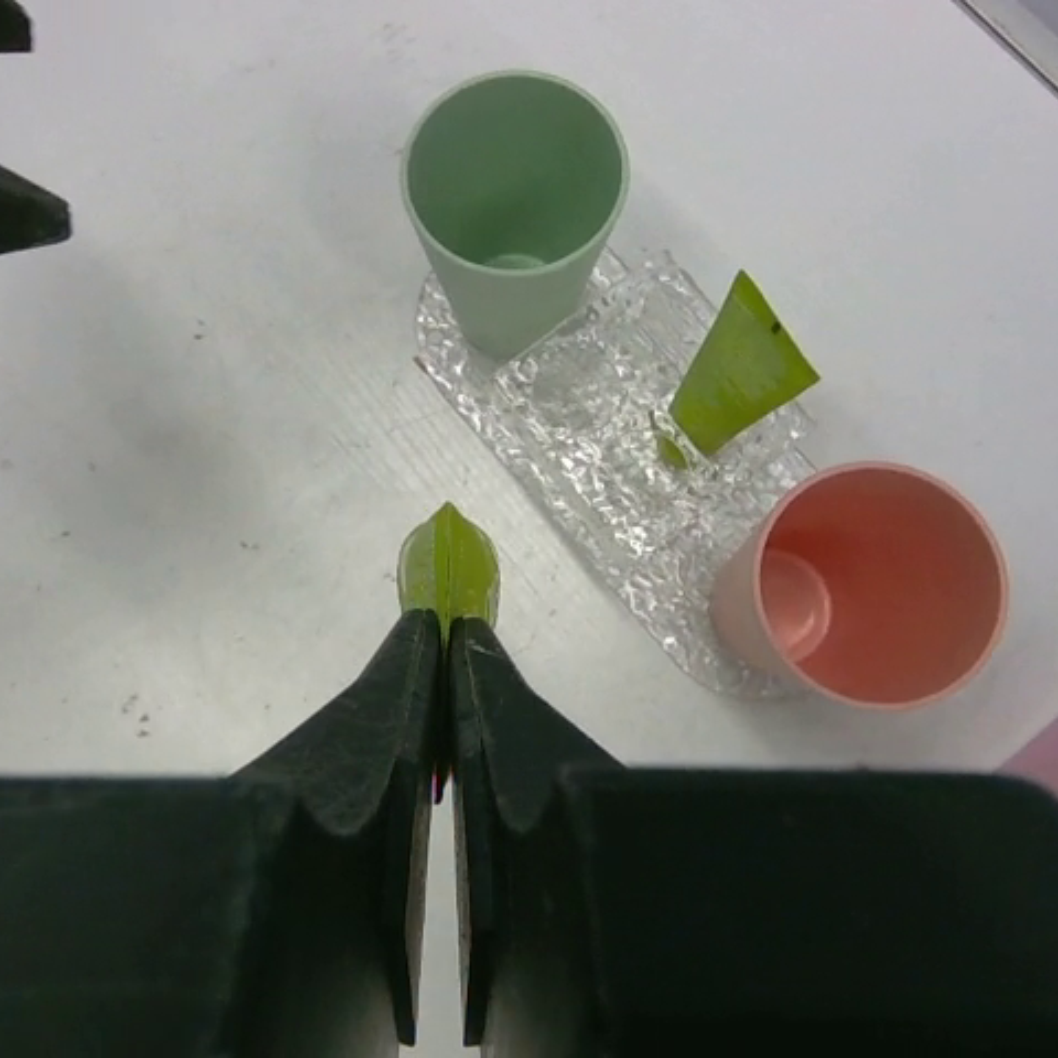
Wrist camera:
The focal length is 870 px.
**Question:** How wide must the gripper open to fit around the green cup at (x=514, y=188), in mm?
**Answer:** Approx. 86 millimetres.

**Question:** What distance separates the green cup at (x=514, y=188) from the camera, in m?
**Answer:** Approx. 0.405 metres.

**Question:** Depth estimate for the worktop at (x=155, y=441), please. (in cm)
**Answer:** Approx. 46.5 centimetres.

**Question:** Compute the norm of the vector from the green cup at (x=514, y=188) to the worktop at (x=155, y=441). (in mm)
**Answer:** Approx. 228 millimetres.

